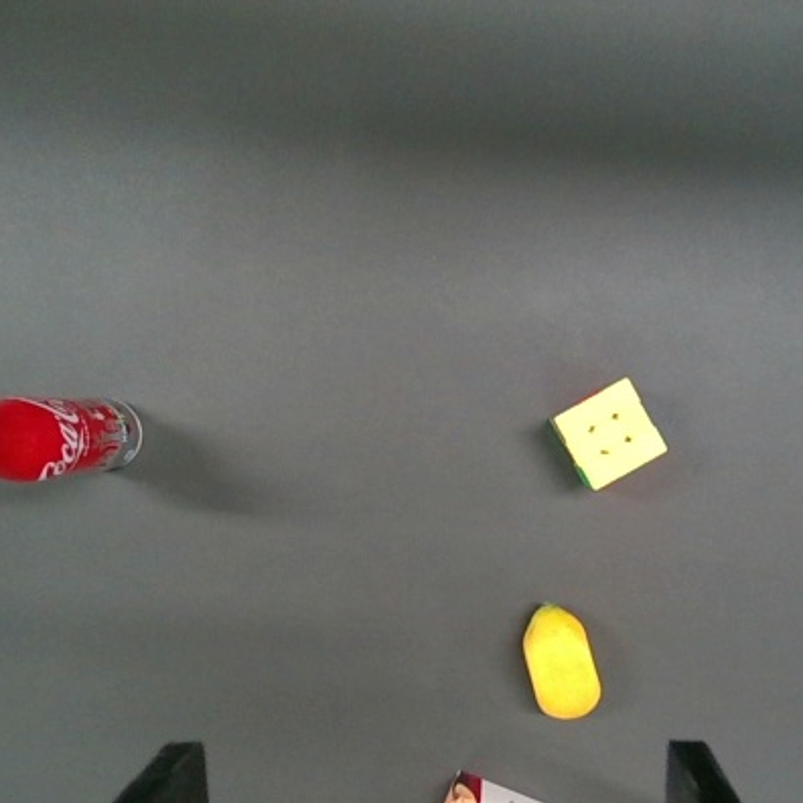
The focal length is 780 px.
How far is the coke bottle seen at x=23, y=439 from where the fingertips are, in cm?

35.0

